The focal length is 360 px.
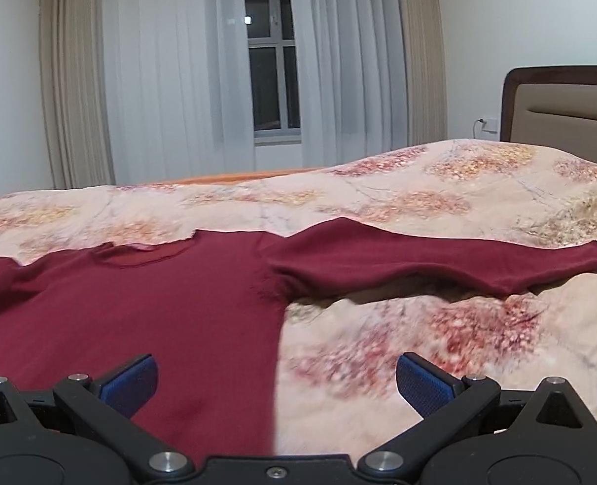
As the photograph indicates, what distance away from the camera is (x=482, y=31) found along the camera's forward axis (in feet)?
6.609

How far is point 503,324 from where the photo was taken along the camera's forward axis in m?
0.281

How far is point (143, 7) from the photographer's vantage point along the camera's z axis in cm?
223.9

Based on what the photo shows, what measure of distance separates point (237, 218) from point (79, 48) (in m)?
2.727

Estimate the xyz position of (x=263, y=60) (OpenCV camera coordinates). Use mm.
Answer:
(-315, -1767, 3241)

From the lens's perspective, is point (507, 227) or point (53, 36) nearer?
point (507, 227)

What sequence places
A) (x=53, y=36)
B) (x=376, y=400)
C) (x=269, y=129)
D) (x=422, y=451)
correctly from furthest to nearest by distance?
(x=269, y=129)
(x=53, y=36)
(x=376, y=400)
(x=422, y=451)

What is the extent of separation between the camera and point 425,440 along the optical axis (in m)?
0.061

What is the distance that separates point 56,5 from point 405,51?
287.5cm

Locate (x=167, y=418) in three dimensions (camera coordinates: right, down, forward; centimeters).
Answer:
(-8.4, 11.4, 20.9)

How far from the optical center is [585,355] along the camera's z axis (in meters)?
0.217

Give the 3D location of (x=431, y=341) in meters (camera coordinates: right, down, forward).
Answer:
(0.108, 0.078, 0.276)

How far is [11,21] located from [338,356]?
3009mm

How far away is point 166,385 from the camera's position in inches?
9.52

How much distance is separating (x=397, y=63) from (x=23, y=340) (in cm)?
303.3

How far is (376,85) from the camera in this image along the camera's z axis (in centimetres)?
269.6

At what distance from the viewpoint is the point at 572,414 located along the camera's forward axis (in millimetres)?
64

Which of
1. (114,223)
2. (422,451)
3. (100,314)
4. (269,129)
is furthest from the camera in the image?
(269,129)

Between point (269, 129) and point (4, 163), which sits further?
point (269, 129)

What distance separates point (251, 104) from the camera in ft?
8.630

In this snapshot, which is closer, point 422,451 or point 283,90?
point 422,451

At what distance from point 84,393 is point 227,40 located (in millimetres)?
2890

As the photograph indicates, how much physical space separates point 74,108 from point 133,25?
0.797 meters
